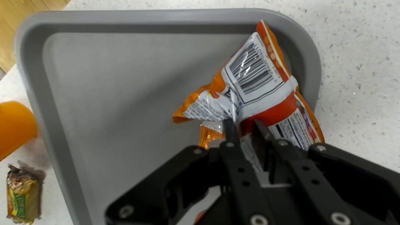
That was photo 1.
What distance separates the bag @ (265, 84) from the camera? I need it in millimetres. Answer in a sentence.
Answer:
The camera is 166 mm from the bag @ (265, 84).
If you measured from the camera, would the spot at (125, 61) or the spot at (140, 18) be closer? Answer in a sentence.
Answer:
I'd say the spot at (140, 18).
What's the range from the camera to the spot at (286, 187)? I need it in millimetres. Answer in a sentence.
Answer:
I'd say 93 mm.
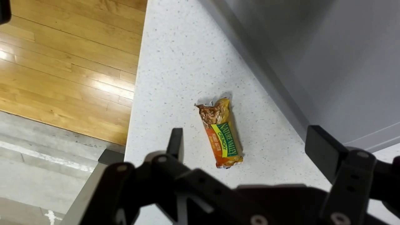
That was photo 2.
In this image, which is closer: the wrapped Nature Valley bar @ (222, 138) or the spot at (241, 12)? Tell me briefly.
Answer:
The spot at (241, 12), by the look of it.
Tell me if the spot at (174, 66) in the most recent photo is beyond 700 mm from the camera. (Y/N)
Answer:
N
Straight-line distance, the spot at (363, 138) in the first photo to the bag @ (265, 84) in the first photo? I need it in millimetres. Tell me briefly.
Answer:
Looks like 118 mm.
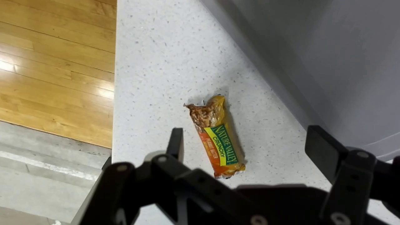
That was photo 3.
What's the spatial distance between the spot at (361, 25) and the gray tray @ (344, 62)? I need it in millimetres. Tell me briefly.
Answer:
About 36 mm, straight-line.
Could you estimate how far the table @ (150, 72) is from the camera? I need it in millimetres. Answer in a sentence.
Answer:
Its depth is about 262 mm.
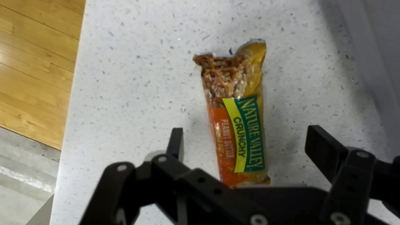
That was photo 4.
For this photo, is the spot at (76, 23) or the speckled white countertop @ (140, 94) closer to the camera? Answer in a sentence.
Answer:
The speckled white countertop @ (140, 94) is closer.
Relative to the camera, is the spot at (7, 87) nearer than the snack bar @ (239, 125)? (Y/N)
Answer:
N
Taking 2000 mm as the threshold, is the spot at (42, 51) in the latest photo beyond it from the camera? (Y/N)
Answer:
N
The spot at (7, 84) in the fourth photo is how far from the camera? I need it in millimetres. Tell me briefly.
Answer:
1210 mm from the camera.
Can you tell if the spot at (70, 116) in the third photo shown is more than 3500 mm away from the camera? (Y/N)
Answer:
N
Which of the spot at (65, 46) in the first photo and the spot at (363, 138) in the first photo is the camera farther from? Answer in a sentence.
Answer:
That would be the spot at (65, 46) in the first photo.
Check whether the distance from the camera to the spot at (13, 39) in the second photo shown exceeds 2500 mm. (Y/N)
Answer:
N
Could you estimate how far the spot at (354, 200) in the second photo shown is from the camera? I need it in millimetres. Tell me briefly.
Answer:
Estimated at 77 mm.
